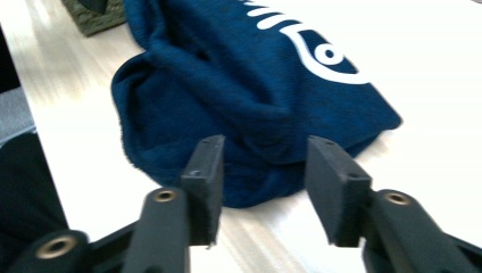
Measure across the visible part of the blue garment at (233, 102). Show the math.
Actual size ≈ 24.4 cm
Edges: (113, 84), (393, 128)
Size in the image = √((393 - 113)² + (128 - 84)²) = 283 px
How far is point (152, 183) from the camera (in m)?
0.19
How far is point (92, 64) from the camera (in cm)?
29.2
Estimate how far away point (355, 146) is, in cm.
18.3
